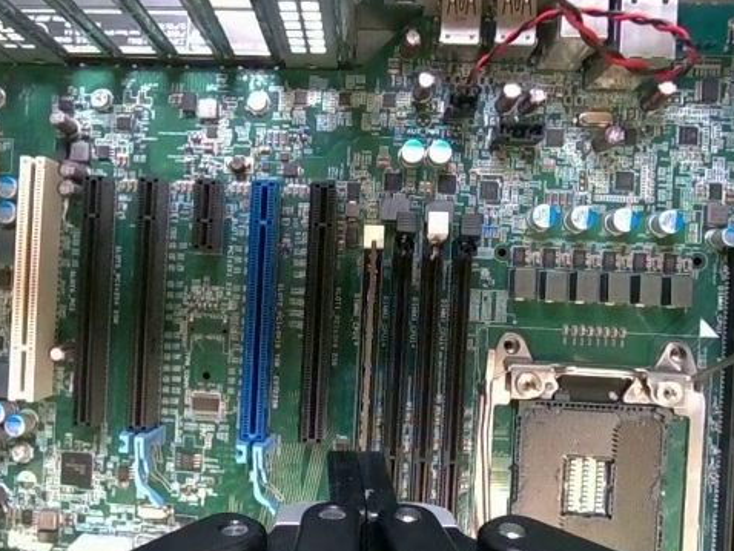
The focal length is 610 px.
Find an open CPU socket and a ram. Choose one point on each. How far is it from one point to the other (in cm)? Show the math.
Open CPU socket: pixel (596, 467), depth ≈ 20.8 cm
Ram: pixel (370, 347), depth ≈ 21.1 cm
Difference in the image plane ≈ 8.8 cm
Depth difference = 21.1 - 20.8 = 0.3 cm
Straight-line distance = √(difference in the image plane² + depth difference²) = √(8.8² + 0.3²) = 8.8 cm
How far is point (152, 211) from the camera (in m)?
0.211
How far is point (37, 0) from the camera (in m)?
0.177
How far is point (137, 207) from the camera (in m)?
0.211
